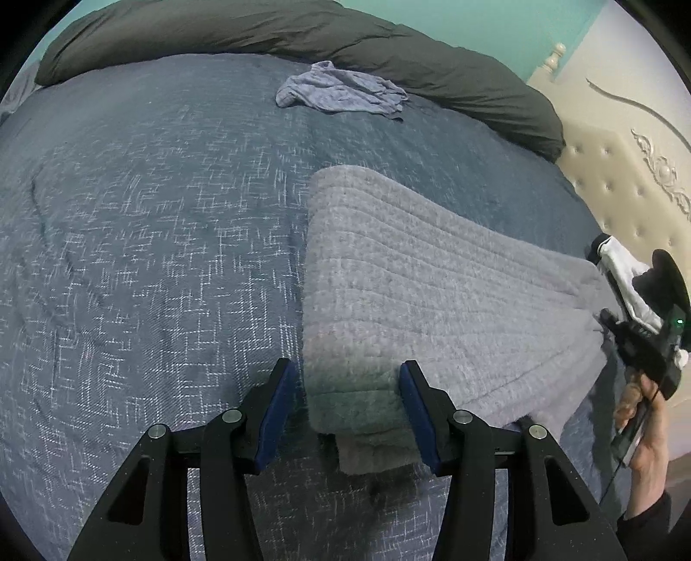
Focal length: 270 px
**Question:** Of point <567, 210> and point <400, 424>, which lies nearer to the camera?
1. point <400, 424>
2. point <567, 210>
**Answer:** 1. point <400, 424>

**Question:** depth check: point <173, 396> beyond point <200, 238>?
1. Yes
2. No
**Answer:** 2. No

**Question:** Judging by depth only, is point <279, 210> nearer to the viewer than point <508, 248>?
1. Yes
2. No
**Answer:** 1. Yes

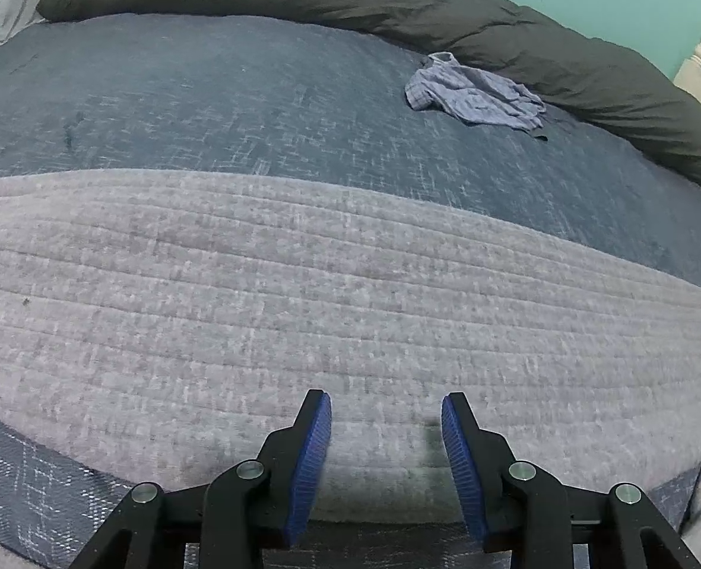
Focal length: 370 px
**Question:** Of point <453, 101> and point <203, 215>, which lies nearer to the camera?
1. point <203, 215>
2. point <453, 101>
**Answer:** 1. point <203, 215>

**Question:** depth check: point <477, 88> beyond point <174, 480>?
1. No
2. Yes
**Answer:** 2. Yes

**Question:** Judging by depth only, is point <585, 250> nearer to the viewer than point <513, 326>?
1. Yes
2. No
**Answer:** 2. No

